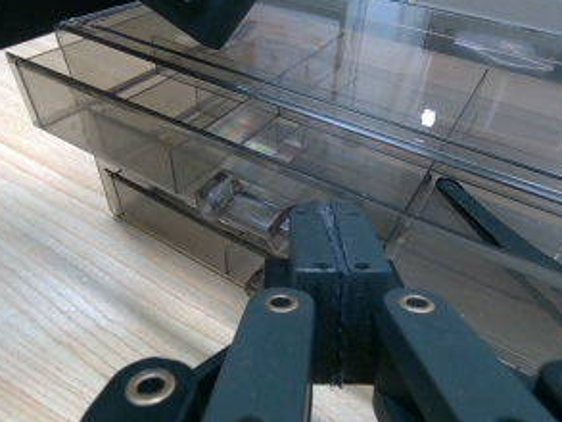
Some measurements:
(1) Which of point (131, 292) and point (315, 254) is at the front, depth-wise?
A) point (131, 292)
B) point (315, 254)
Solution: B
(2) Depth of point (348, 353) from the viewer?
A) 115 mm
B) 80 mm
Solution: B
(3) What's the range from the camera to point (108, 375)?
A) 266 mm
B) 108 mm
C) 169 mm
Solution: C
(4) From this vantage point, how far off is point (257, 307)?
A) 69 mm
B) 126 mm
Solution: A
